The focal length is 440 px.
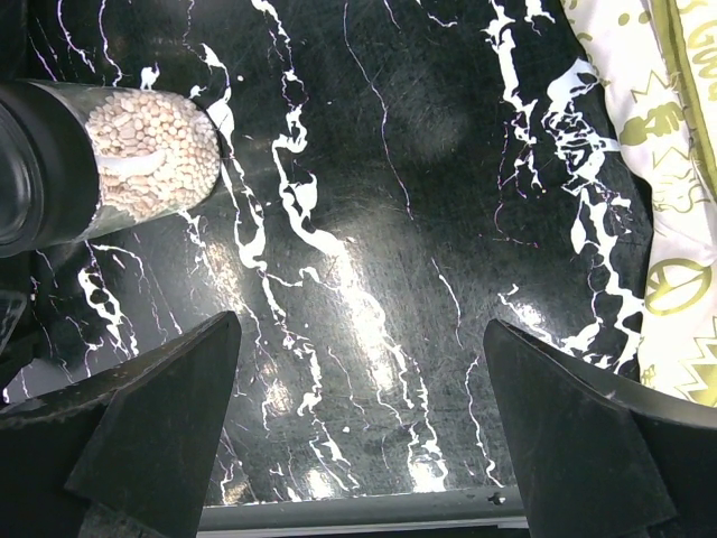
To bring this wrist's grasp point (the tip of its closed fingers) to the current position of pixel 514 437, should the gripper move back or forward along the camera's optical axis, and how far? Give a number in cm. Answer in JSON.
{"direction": "back", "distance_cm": 2.8}

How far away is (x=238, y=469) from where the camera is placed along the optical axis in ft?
1.038

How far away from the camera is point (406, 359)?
0.828 ft

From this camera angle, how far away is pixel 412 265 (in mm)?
233

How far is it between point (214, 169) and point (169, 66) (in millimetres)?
60

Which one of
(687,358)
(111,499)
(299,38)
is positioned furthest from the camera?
(299,38)

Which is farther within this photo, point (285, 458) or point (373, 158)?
point (285, 458)

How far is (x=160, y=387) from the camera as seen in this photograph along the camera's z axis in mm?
95

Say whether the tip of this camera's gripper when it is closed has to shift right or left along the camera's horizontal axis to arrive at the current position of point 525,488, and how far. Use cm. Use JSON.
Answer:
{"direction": "right", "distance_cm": 4.4}

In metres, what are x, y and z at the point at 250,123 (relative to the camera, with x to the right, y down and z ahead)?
(-0.060, -0.080, 0.232)

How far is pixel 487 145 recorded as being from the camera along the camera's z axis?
0.205 meters

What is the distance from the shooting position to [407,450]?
0.893 ft

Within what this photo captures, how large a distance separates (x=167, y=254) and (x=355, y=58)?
6.41 inches

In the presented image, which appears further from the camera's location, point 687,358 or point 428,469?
point 428,469

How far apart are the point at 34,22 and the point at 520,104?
27.1cm

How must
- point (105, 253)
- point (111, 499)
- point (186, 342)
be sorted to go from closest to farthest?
point (111, 499)
point (186, 342)
point (105, 253)

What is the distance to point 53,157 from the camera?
148 mm

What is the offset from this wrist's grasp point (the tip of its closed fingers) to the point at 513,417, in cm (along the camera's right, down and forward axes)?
(4.4, 2.1, -2.8)

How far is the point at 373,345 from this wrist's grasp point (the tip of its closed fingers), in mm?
108

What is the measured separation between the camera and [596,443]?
7.7 centimetres

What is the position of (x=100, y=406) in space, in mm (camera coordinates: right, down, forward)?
(-46, 23, 76)

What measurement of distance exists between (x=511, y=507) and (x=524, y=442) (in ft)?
0.689

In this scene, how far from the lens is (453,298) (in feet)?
0.765

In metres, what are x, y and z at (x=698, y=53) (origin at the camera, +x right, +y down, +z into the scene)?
(0.110, -0.072, 0.142)

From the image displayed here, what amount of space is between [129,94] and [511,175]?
180 millimetres

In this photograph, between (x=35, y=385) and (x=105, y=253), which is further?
(x=35, y=385)

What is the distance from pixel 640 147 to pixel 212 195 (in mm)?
211
